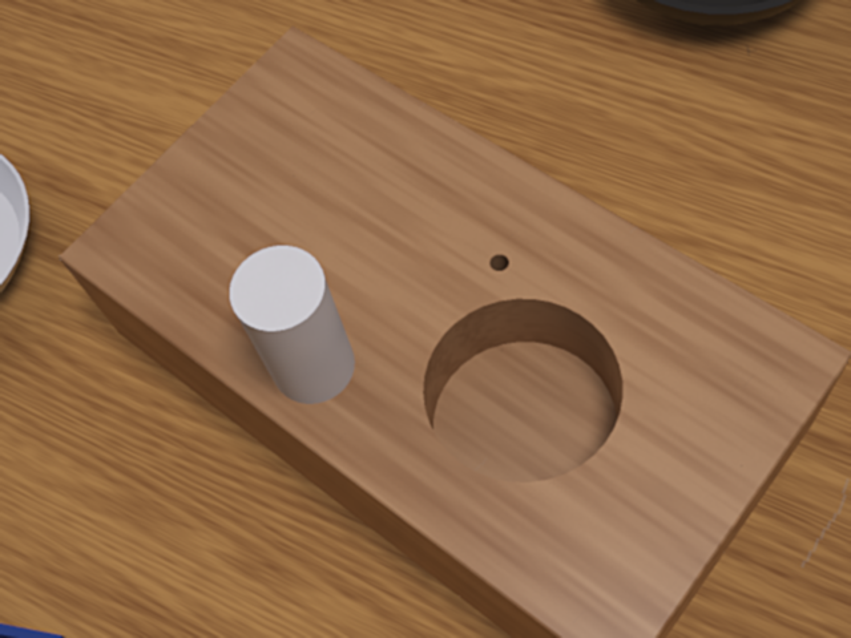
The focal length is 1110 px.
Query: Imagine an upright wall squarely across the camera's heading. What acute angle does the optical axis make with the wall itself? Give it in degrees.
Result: approx. 27°
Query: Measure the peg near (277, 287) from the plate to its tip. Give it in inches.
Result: approx. 1.7 in
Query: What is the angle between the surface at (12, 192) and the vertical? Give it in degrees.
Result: approx. 32°
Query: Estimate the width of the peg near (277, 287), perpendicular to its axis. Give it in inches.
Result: approx. 0.8 in
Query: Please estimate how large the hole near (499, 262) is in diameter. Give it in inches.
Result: approx. 0.2 in
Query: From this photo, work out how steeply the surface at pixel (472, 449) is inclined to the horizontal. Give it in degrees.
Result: approx. 0°
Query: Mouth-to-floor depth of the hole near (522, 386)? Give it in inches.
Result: approx. 1.0 in
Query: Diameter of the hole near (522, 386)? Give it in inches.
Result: approx. 1.9 in
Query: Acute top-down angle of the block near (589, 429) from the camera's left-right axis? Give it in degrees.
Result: approx. 39°
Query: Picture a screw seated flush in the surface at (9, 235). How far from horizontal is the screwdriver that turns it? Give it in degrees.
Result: approx. 90°
